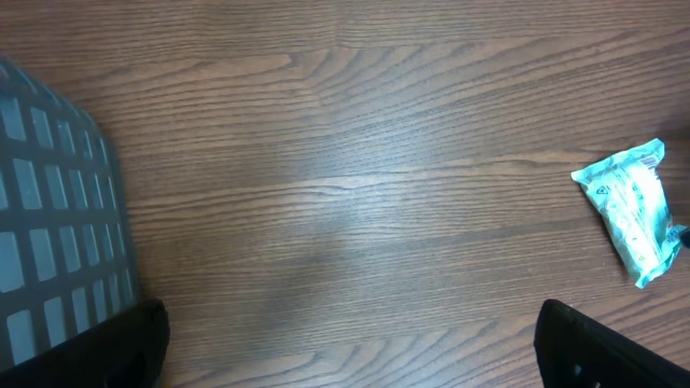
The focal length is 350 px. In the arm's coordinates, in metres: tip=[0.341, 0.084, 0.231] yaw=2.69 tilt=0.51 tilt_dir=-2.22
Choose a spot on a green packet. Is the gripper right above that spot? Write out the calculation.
Green packet: pixel (619, 182)
Where the gripper would land: (317, 242)
Offset right in the picture ≈ 0.312 m
Offset up in the picture ≈ 0.060 m
Picture right, in the arm's axes = (cos(yaw), sin(yaw)) = (cos(2.69), sin(2.69)) = (-0.900, 0.436)
Picture up, in the arm's axes = (-sin(yaw), cos(yaw)) = (-0.436, -0.900)
Move = offset right × picture right + offset up × picture up = 0.312 × (-0.900, 0.436) + 0.060 × (-0.436, -0.900) = (-0.307, 0.082) m
New position = tip + move = (0.341, 0.084) + (-0.307, 0.082) = (0.034, 0.166) m
Distance to move = √((-0.307)² + 0.082²) = 0.318 m
Lined up (within 0.02 m)? 0.318 ≥ 0.02, so no
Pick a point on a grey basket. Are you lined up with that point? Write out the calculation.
Grey basket: pixel (68, 263)
Where the gripper would land: (317, 242)
Offset right in the picture ≈ -0.145 m
Offset up in the picture ≈ -0.001 m
Picture right, in the arm's axes = (cos(yaw), sin(yaw)) = (cos(2.69), sin(2.69)) = (-0.900, 0.436)
Picture up, in the arm's axes = (-sin(yaw), cos(yaw)) = (-0.436, -0.900)
Move = offset right × picture right + offset up × picture up = -0.145 × (-0.900, 0.436) + (-0.001) × (-0.436, -0.900) = (0.131, -0.062) m
New position = tip + move = (0.341, 0.084) + (0.131, -0.062) = (0.472, 0.022) m
Distance to move = √(0.131² + (-0.062)²) = 0.145 m
Lined up (within 0.02 m)? 0.145 ≥ 0.02, so no
